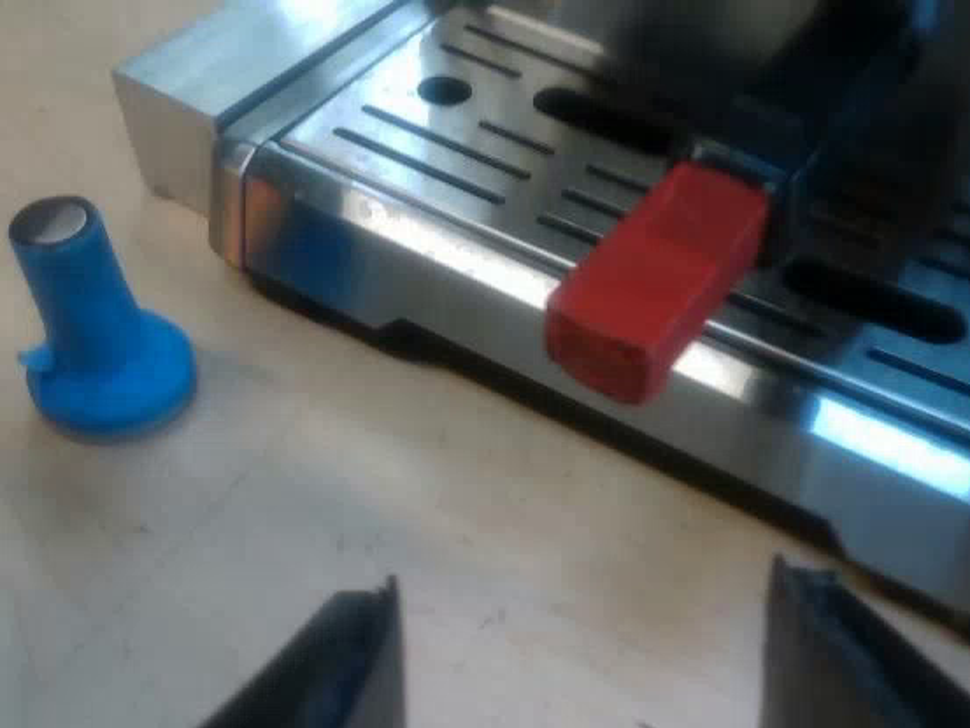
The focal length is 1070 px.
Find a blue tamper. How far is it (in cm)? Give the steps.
Pixel: (88, 327)
Edge pixels: (9, 226), (152, 428)
Size in pixels = sqrt((152 - 9)^2 + (428 - 226)^2) = 247 px
Physical size: about 7.6 cm
Distance = focal length * physical size / size in pixels = 1070 * 7.6 / 247 = 32.9 cm
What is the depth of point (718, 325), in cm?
31.0
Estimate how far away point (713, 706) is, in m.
0.31
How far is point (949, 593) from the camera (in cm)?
30.0
